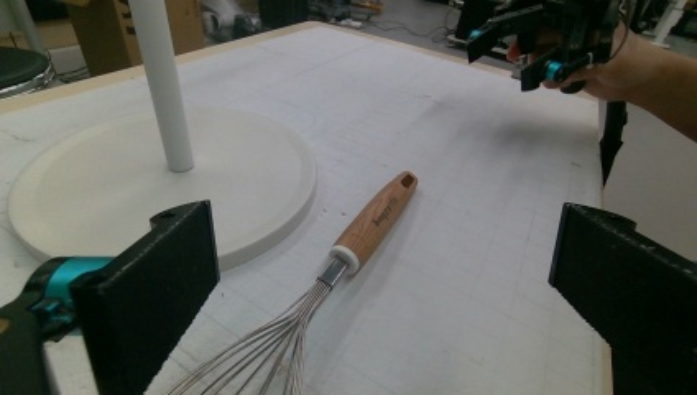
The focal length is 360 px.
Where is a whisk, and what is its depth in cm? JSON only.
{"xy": [242, 371], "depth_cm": 17.0}
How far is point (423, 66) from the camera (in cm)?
58.7
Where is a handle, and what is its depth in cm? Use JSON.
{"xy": [359, 241], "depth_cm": 21.6}
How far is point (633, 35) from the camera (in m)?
0.360
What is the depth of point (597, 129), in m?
0.465
